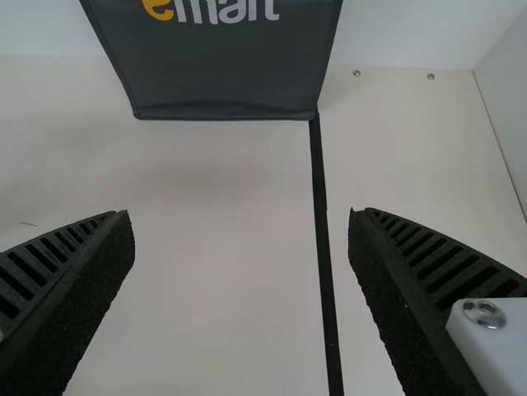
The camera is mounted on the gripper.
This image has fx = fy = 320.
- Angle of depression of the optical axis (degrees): 65°
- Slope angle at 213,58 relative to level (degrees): 86°
